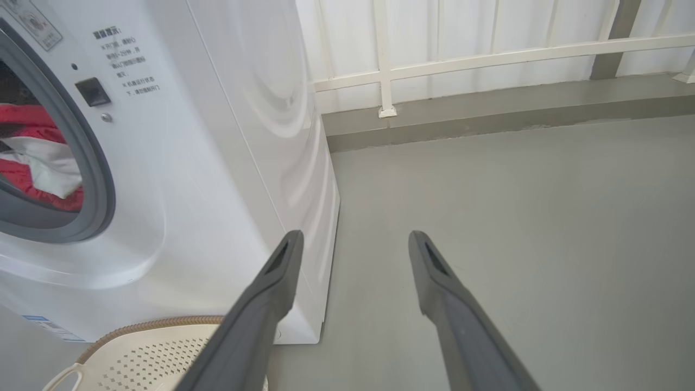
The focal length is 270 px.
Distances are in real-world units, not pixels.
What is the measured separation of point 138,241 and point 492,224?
67.3 centimetres

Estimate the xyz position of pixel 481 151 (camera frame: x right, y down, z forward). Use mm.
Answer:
(428, -143, 859)

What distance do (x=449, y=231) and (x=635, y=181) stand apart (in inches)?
19.40

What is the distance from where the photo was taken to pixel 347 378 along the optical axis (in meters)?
0.427

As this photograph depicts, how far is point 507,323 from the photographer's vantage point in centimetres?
44.6

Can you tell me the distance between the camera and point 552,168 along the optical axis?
28.94 inches

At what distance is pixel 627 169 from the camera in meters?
0.672

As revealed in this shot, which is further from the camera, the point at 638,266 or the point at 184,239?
the point at 638,266

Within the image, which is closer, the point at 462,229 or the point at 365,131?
the point at 462,229

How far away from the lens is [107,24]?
174 mm

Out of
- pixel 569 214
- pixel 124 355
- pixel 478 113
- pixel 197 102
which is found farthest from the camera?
pixel 478 113

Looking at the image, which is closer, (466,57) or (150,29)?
(150,29)

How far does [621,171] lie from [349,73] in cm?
89.6

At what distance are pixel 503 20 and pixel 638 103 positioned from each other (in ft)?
1.750

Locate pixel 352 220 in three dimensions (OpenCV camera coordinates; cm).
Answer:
(0.9, 6.7, 71.5)

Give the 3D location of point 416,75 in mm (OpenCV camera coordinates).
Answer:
(249, -448, 983)

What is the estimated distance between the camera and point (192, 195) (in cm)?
26.4

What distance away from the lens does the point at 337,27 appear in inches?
36.83

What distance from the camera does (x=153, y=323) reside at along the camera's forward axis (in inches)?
16.25

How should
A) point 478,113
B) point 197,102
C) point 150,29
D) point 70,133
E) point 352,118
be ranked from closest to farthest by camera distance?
point 150,29, point 197,102, point 70,133, point 478,113, point 352,118

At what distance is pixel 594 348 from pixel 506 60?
936mm

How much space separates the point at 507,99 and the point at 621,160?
42.9 centimetres

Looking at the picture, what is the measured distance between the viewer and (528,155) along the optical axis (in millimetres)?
800
